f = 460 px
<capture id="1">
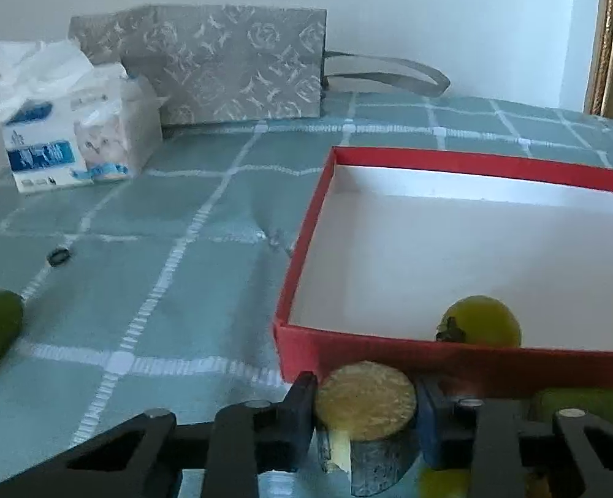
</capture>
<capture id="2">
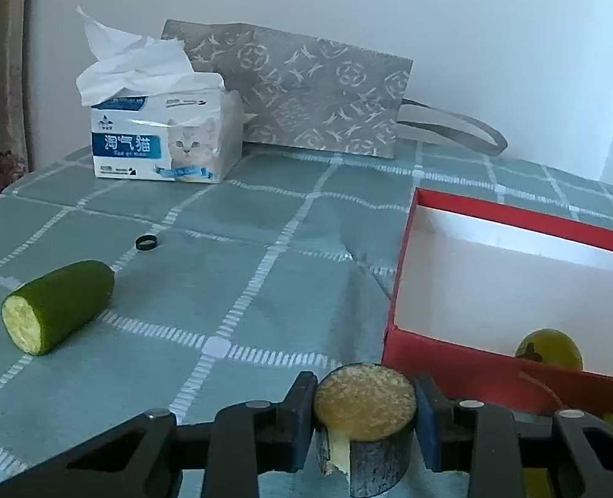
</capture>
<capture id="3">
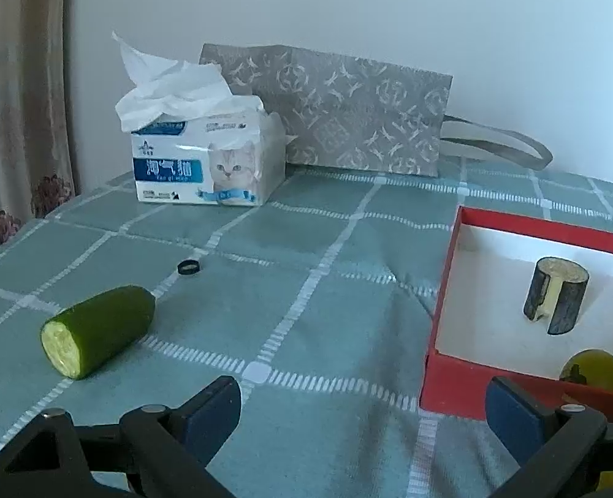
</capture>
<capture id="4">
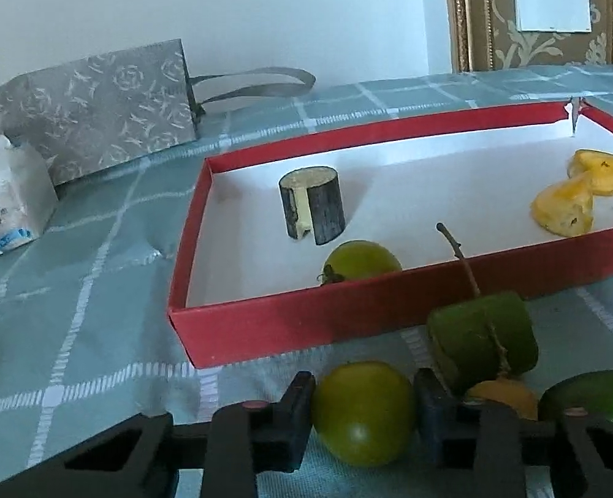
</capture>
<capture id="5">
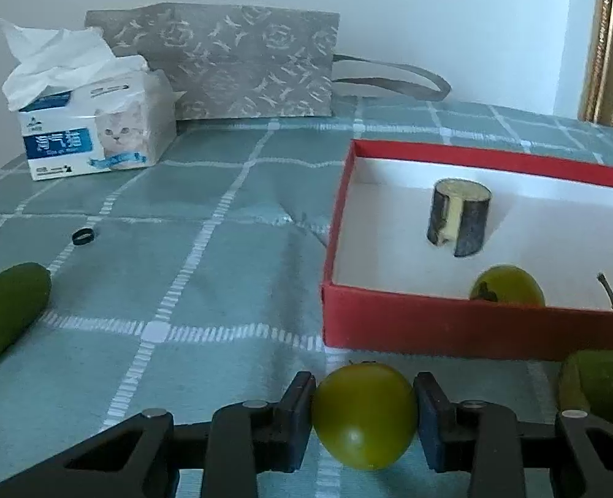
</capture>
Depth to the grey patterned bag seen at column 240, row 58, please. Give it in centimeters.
46.5 cm

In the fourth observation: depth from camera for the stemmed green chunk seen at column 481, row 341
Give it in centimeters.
14.7 cm

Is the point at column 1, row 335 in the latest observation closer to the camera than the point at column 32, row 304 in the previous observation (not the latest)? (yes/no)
yes

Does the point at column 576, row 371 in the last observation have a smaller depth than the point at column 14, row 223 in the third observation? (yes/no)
yes

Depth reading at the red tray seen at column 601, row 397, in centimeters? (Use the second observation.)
17.1 cm

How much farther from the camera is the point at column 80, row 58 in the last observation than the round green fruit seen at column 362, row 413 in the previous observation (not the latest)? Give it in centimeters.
22.5 cm

